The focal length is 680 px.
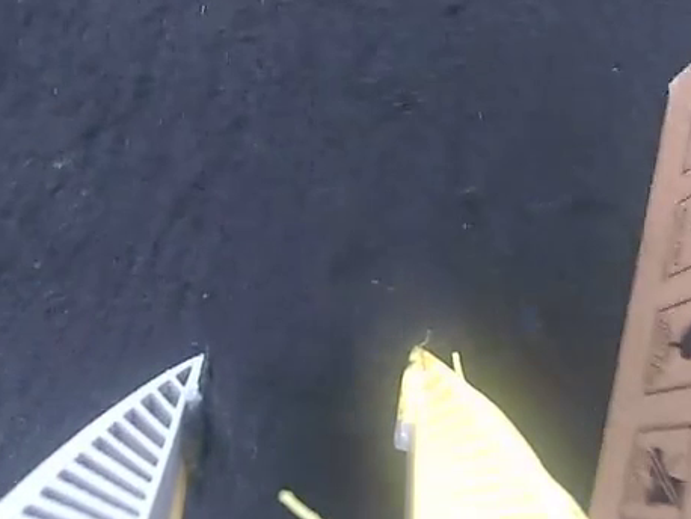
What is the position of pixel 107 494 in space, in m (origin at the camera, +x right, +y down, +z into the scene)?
(-0.034, 0.033, 0.093)

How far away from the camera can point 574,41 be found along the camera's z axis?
237 millimetres

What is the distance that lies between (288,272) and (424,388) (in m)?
0.08

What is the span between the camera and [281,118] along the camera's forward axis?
8.36 inches

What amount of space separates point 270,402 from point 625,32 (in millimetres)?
173

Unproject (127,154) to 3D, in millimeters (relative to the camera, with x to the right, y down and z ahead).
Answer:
(-65, -31, 201)

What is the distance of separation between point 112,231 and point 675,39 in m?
0.20

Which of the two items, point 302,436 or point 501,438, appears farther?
point 302,436

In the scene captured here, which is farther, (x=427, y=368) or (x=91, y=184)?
(x=91, y=184)

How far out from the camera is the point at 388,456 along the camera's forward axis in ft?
0.58

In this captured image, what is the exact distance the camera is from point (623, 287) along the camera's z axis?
205mm

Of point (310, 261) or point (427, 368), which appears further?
point (310, 261)

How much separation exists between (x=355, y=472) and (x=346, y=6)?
0.15 metres

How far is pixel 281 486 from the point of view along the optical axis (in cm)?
17.1

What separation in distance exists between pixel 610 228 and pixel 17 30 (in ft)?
0.63

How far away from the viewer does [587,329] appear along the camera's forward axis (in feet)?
0.65

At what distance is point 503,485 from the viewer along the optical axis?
0.10m

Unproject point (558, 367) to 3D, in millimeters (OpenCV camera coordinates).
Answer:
(59, 30, 193)

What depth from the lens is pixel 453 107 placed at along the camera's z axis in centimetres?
22.1

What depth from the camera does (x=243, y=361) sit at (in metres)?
0.18

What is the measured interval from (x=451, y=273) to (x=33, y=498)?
135 millimetres
